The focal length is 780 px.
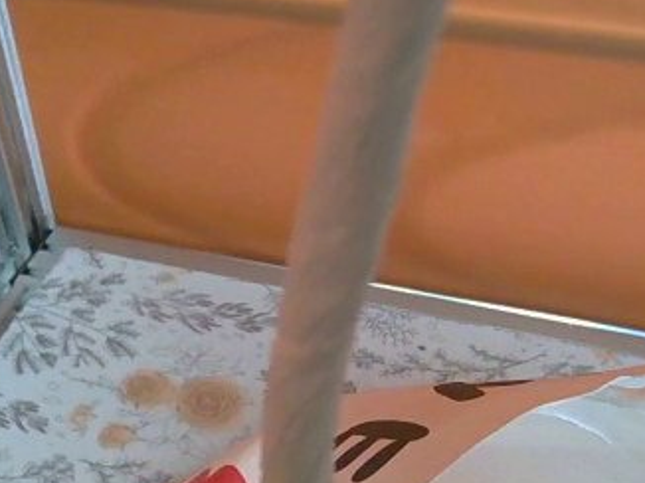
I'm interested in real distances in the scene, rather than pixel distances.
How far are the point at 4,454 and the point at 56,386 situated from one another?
54mm

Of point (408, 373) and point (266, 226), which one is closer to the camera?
point (408, 373)

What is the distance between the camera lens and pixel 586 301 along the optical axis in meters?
0.55

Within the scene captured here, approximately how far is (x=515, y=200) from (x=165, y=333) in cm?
24.4

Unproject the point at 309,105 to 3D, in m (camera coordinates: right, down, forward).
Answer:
(-0.009, -0.086, 0.505)

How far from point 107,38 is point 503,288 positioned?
1.044ft

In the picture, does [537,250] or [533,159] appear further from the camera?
[537,250]

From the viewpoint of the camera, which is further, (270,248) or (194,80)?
(270,248)

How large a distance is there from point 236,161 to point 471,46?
0.18 meters

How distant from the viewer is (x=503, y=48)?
459mm

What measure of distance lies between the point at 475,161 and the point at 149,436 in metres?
0.27

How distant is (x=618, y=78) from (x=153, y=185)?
31.8 cm

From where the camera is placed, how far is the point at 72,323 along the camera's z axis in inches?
19.72

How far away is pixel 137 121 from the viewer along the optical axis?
0.54 metres

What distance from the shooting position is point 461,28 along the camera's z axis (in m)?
0.46

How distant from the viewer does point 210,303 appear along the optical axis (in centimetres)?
52.2

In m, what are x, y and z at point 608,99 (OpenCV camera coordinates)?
(0.165, -0.081, 0.463)

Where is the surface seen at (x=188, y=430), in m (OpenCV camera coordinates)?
(-0.078, 0.110, 0.438)

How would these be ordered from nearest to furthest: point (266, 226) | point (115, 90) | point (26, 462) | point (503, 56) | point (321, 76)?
point (26, 462), point (503, 56), point (321, 76), point (115, 90), point (266, 226)

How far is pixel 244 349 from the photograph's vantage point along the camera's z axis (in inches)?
19.30

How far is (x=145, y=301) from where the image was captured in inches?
20.48

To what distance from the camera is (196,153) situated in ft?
1.79

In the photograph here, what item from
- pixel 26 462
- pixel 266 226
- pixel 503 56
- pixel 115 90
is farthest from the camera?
pixel 266 226
